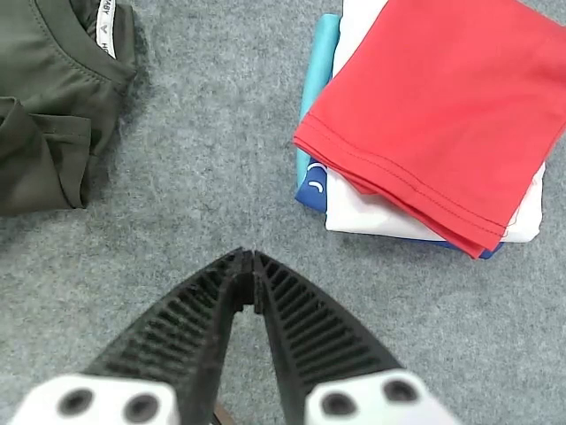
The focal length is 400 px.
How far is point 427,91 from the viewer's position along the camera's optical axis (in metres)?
0.267

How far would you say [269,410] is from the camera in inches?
11.25

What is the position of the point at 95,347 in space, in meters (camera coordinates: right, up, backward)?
(-0.121, -0.093, -0.268)

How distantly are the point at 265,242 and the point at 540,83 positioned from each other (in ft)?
0.704

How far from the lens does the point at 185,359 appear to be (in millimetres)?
88

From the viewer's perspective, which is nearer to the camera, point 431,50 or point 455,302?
point 431,50

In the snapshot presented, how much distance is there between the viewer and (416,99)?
266mm

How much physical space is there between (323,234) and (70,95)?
0.650ft

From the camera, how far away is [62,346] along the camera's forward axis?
0.264 m

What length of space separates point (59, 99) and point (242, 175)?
128mm

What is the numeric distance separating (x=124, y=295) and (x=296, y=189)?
14.4cm

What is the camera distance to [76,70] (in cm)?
26.1

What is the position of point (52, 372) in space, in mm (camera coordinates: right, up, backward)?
(-146, -107, -261)

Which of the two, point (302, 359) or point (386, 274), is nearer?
point (302, 359)

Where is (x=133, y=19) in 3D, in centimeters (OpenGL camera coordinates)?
(-10.4, 13.5, -28.9)

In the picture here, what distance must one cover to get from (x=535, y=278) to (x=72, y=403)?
37.6cm

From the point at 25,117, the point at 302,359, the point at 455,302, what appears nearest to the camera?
the point at 302,359

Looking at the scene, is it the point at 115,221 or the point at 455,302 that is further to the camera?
the point at 455,302

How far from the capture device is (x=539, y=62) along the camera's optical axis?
10.49 inches

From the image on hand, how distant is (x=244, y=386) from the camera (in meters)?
0.283

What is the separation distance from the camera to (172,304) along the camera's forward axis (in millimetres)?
105

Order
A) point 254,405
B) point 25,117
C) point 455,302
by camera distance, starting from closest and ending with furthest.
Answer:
point 25,117, point 254,405, point 455,302

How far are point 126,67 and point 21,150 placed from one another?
0.272ft
